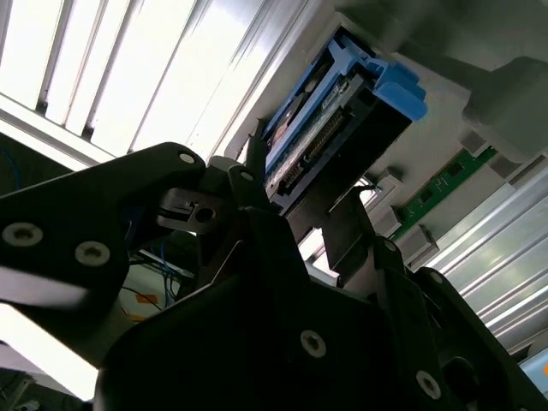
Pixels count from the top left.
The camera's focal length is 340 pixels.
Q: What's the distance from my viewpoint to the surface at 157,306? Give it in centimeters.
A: 141.5 centimeters
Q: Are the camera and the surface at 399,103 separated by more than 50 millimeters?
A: Yes
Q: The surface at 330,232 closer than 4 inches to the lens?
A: No
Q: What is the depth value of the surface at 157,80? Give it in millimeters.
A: 261 millimeters
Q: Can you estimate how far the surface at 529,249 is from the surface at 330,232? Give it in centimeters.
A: 29.1 centimeters
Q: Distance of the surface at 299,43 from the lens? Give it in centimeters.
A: 23.7 centimeters
